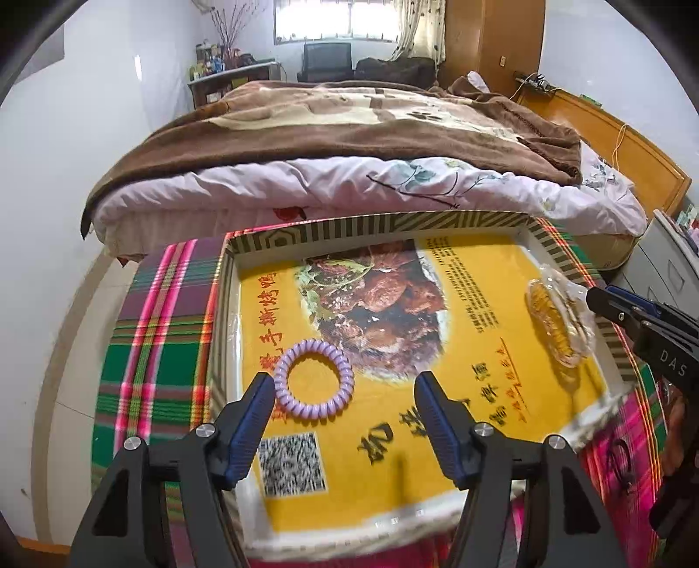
Comparing pixel [527, 388] with pixel [494, 212], the object at greater depth is pixel [494, 212].
The camera's distance to pixel [448, 345] comes out to 19 cm.
Pixel [386, 117] appears at a camera distance of 72 cm.
Looking through the camera, pixel [426, 472] is about 14 cm away.
The distance between the lens and pixel [427, 119] is 79 cm.
